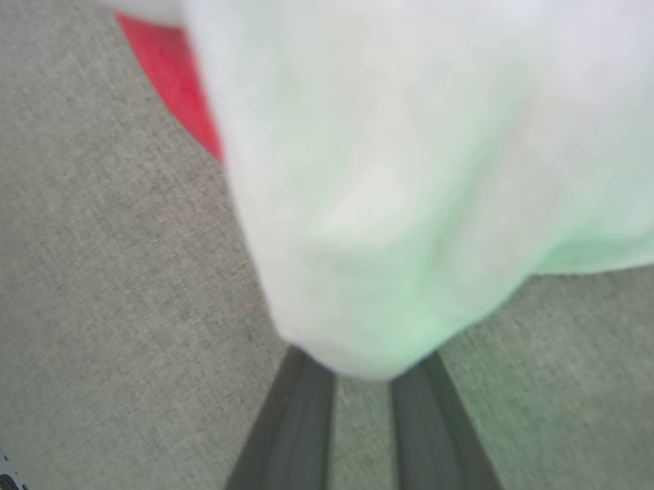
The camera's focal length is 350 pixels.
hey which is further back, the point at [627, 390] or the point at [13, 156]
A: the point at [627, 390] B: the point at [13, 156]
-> B
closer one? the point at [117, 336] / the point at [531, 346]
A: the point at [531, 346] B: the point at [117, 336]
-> A
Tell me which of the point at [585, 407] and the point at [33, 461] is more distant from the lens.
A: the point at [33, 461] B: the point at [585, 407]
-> A
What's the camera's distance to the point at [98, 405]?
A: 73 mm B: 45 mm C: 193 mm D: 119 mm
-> D
